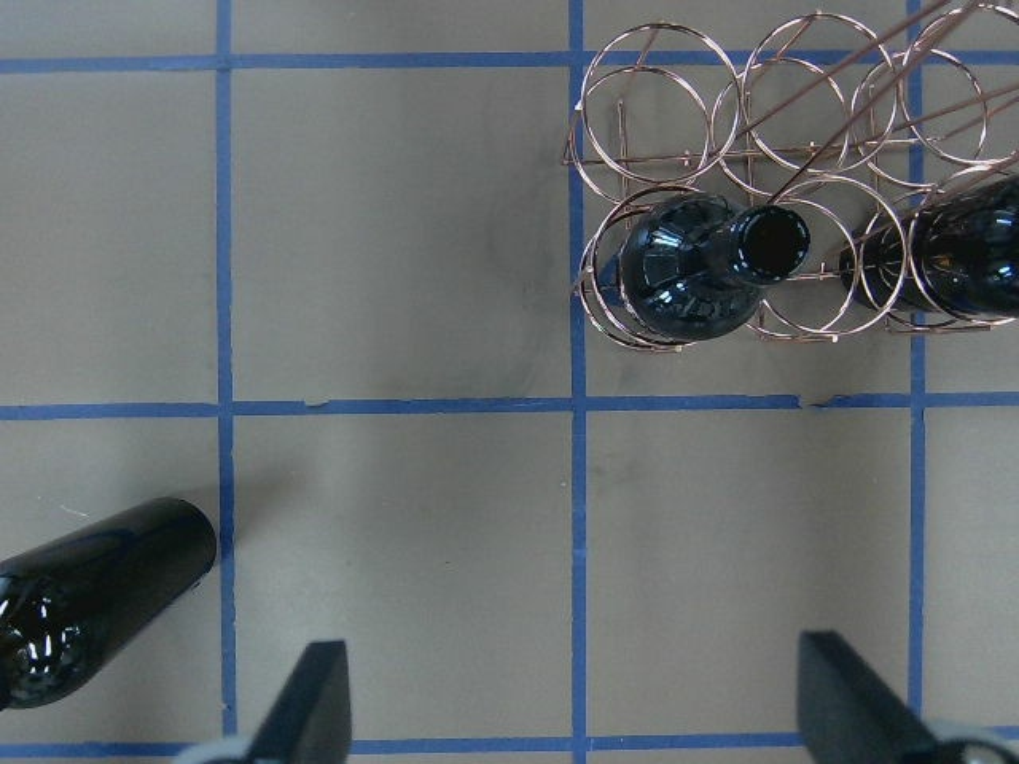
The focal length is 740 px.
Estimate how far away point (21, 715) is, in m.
0.51
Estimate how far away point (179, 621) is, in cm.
51.2
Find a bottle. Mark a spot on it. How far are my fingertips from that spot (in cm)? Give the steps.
Where the fingertips would meet: at (569, 654), depth ≈ 16.0 cm
Bottle: at (83, 592), depth ≈ 34.9 cm
Forward = object depth - fingertip depth = 34.9 - 16.0 = 18.9 cm
Right of the fingertips ≈ -21.8 cm
Down from the fingertips ≈ 4.2 cm
Straight-line distance = √(forward² + right² + down²) = √(18.9² + (-21.8)² + 4.2²) = 29.2 cm
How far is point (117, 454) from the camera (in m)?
0.51
